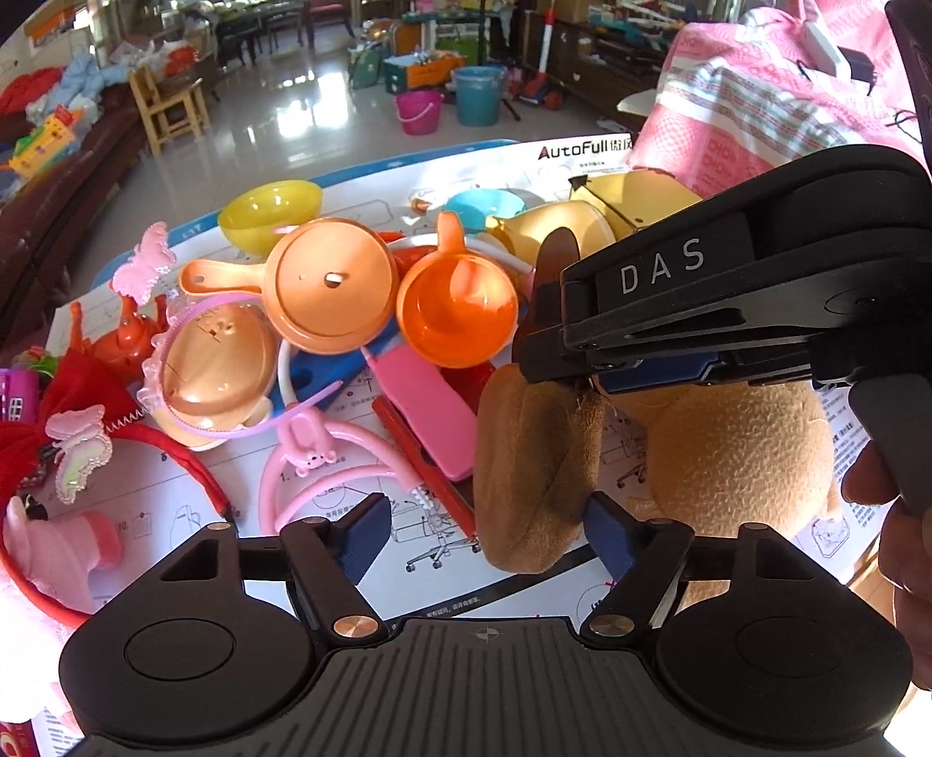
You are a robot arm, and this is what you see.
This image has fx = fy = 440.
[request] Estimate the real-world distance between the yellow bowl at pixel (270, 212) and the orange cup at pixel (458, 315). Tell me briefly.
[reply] Close to 24.6 centimetres.
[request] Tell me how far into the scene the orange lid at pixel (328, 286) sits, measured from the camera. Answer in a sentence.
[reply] It's 24.9 centimetres away.
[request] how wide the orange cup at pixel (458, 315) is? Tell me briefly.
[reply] 6.5 centimetres, roughly.
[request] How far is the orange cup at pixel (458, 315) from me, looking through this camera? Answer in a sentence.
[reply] The depth is 24.8 centimetres.
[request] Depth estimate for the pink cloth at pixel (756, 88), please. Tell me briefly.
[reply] Roughly 26.4 centimetres.
